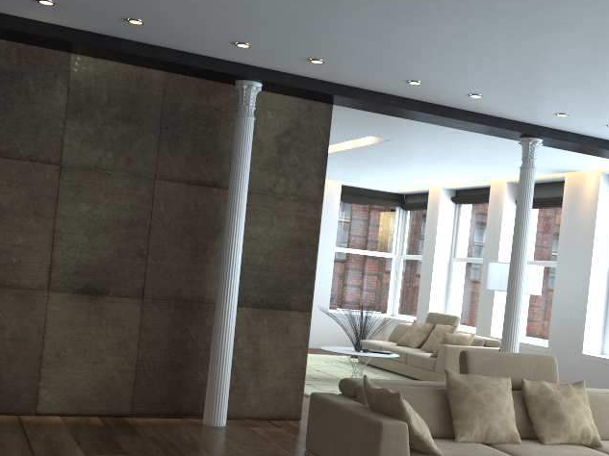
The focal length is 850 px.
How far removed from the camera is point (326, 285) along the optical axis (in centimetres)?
1523

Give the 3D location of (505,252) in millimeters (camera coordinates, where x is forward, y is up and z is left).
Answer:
(12657, -365, -3016)

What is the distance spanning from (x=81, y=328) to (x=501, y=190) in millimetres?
7598

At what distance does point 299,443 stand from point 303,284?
160 cm

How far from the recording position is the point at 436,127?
893 centimetres

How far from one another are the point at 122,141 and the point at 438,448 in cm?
380

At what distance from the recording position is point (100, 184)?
7.07 metres

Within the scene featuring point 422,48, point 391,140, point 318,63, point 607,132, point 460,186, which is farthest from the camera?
point 460,186

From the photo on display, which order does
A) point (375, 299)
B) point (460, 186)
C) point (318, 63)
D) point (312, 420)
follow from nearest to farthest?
1. point (312, 420)
2. point (318, 63)
3. point (460, 186)
4. point (375, 299)

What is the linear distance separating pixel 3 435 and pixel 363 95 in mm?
3977

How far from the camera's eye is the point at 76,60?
7.01 meters

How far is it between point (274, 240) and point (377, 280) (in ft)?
28.0

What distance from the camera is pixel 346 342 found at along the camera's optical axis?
50.4ft

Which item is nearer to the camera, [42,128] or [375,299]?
[42,128]

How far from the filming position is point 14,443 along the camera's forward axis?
5826 mm

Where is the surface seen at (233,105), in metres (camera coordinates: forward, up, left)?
(7.50, 1.06, 0.61)

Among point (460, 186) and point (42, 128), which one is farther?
point (460, 186)

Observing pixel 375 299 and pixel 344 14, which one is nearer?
pixel 344 14

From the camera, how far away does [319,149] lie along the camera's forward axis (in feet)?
25.6

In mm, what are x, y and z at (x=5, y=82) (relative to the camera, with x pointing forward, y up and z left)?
(6805, 1117, 2302)

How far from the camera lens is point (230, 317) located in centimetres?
715

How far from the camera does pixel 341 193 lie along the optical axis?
1557cm

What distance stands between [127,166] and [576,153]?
16.8ft
